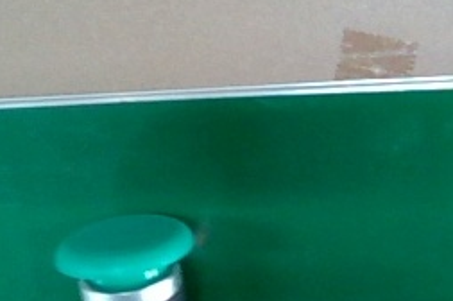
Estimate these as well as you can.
> the depth at the green-capped button? (Unit: mm) No need to be exact. Return JSON.
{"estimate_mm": 197}
> Length of the green-capped button? (Unit: mm) No need to be exact. Return JSON.
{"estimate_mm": 40}
